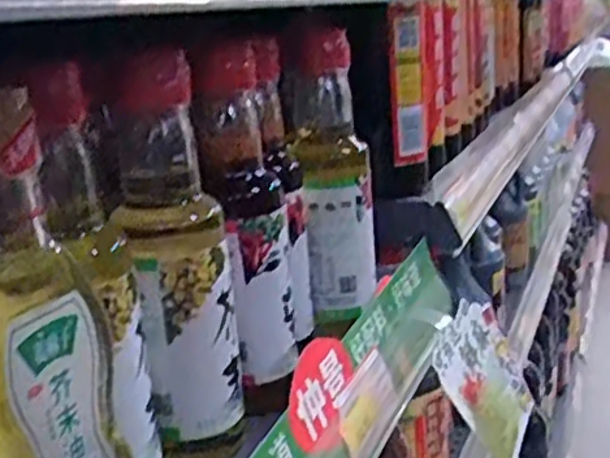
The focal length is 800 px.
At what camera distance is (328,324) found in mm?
475

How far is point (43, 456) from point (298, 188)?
0.220m

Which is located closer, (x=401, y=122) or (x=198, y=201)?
(x=198, y=201)

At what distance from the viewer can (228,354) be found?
0.337m

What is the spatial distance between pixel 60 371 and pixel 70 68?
0.102m

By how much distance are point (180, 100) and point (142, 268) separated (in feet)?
0.221

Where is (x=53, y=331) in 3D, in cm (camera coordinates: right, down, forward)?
(-7.6, 3.1, 24.0)

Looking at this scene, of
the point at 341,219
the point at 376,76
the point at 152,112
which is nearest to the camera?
the point at 152,112

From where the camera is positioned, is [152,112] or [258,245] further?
[258,245]

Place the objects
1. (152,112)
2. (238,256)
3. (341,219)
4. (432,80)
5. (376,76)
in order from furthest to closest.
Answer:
1. (432,80)
2. (376,76)
3. (341,219)
4. (238,256)
5. (152,112)

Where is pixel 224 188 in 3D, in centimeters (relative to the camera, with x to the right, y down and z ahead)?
(-3.6, -1.8, 35.6)

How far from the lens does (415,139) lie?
59.7 cm

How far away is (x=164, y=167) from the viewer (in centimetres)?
32.1

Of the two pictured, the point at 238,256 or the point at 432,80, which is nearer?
the point at 238,256

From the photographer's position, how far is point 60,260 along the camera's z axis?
0.248 meters

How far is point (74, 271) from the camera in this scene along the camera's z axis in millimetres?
250

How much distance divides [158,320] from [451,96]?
0.467m

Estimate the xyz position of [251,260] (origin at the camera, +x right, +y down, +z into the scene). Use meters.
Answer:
(-0.024, 0.014, 0.362)

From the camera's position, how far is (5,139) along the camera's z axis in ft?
0.727

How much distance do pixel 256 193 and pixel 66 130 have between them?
11.4 centimetres

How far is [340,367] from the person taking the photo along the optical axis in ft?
1.307

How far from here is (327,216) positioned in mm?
448

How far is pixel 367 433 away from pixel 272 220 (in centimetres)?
12.2
